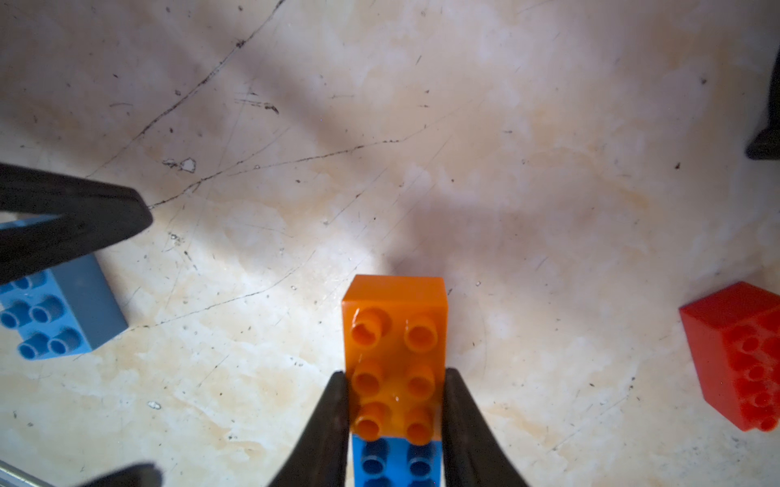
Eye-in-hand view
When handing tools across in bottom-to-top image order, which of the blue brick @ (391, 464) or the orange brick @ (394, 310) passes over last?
the orange brick

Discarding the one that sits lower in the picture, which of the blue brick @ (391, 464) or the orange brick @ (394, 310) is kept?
the orange brick

